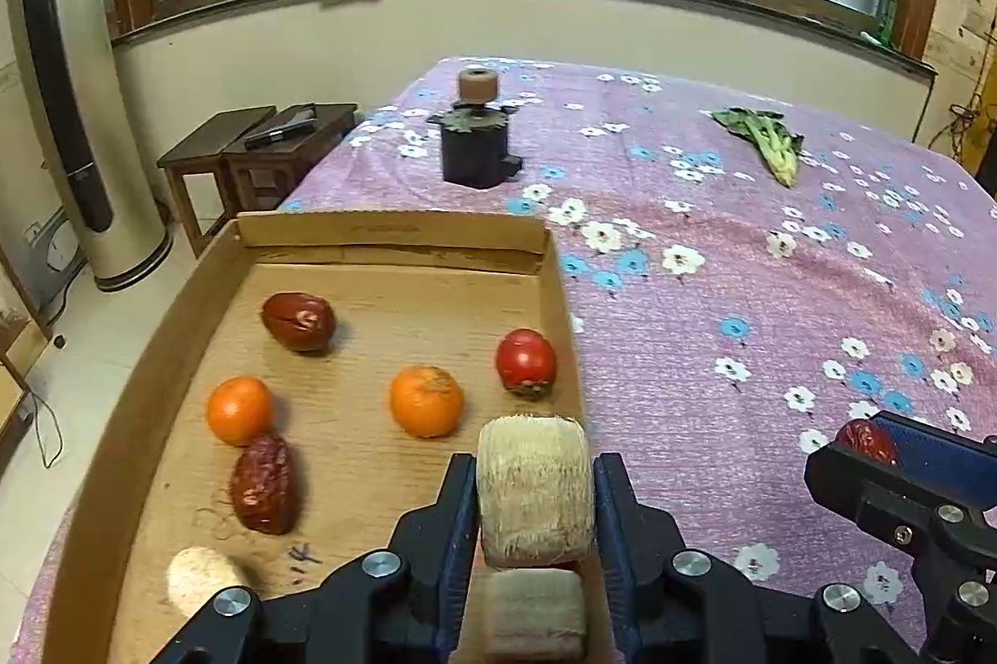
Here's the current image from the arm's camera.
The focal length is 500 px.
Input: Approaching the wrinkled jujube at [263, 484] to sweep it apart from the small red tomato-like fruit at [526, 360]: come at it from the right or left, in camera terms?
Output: right
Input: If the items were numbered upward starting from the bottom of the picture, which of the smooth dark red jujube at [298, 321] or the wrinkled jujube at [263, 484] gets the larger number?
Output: the smooth dark red jujube
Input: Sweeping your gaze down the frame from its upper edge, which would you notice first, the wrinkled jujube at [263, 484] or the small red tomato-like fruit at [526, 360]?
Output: the small red tomato-like fruit
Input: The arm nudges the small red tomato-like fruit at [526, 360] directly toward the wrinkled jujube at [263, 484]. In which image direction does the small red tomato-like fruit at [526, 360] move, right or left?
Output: left
